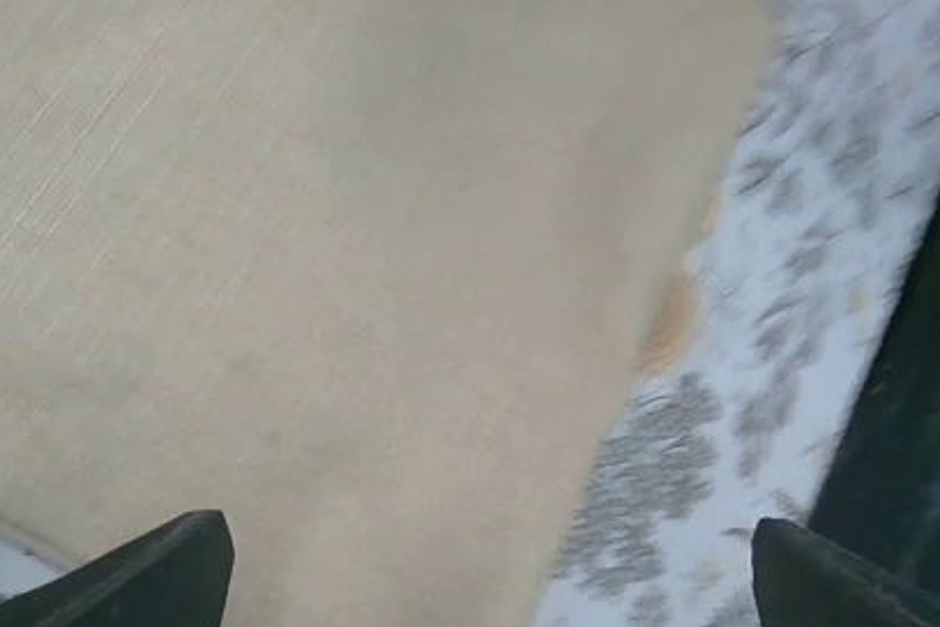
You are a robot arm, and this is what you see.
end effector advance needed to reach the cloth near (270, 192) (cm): 9.8
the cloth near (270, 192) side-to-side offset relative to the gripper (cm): 5.3 left
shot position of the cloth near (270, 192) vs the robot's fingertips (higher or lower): higher
